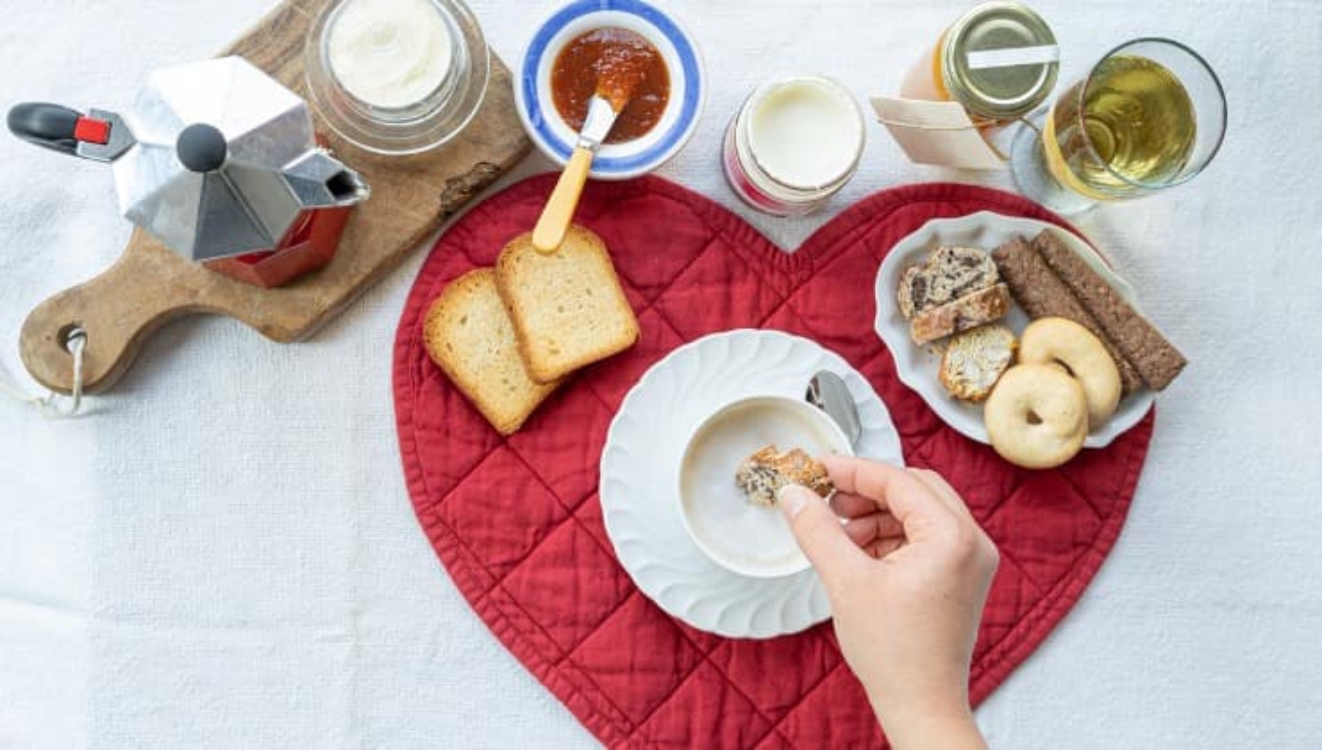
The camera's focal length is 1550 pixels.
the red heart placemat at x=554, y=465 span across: 367 mm
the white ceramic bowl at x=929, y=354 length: 153 mm
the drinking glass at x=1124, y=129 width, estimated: 69 mm
